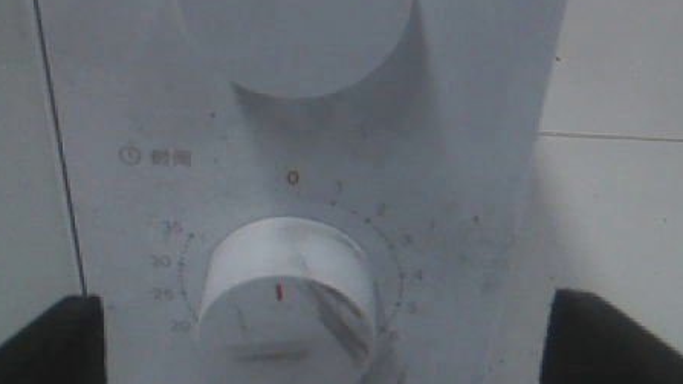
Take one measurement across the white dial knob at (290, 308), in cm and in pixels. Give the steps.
Real span ≈ 3.5 cm
Edges: (199, 308), (376, 308)
Apparent span = 376 − 199 = 177 px
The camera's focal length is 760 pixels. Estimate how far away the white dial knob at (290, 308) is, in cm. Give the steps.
Distance = focal length × real span / apparent span = 760 × 3.5 / 177 = 15.0 cm
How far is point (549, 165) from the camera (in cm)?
41.9
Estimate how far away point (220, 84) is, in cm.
14.3
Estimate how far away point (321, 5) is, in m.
0.117
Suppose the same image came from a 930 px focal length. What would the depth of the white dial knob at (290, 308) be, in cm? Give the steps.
Distance = focal length × real span / apparent span = 930 × 3.5 / 177 = 18.4 cm
